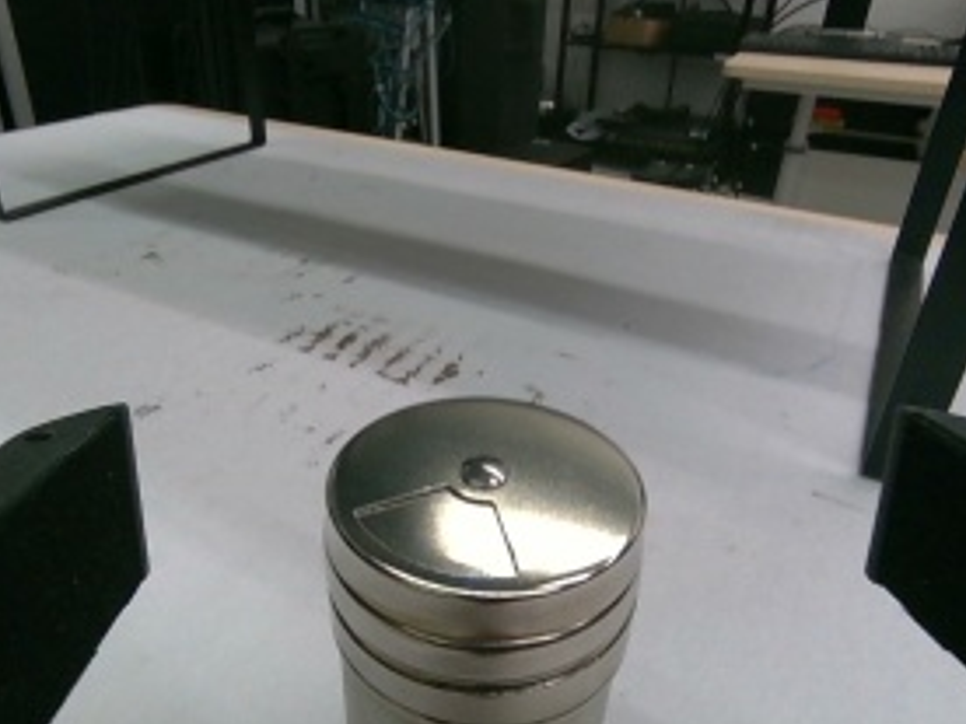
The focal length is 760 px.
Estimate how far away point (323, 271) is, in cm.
35.9
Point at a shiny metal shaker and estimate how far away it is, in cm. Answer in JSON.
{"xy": [481, 491], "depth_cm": 9.5}
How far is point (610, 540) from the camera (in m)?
0.088
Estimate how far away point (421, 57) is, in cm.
234.9
